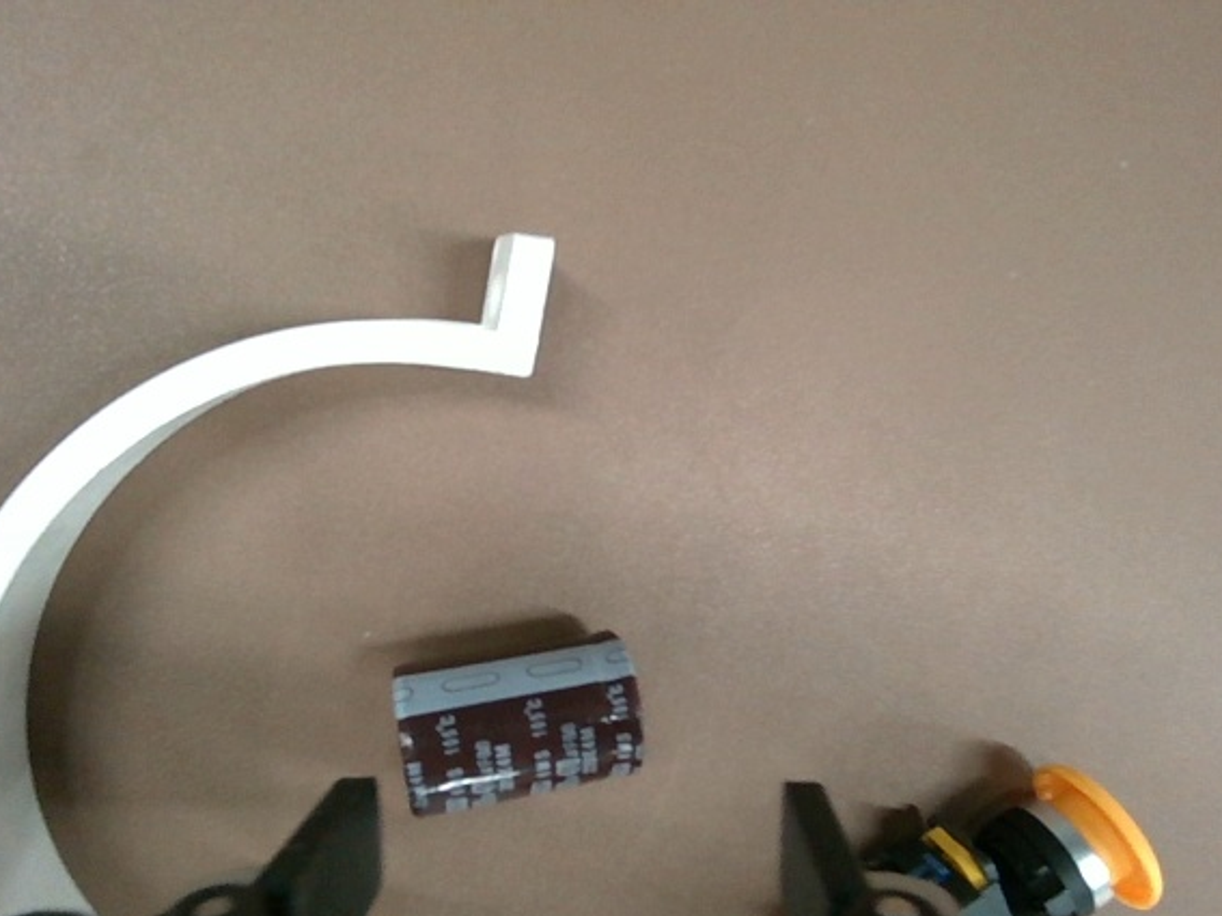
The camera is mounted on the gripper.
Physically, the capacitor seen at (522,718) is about 45 millimetres in length.
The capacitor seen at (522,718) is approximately 25 millimetres in width.
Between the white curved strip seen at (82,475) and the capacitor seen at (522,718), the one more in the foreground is the white curved strip.
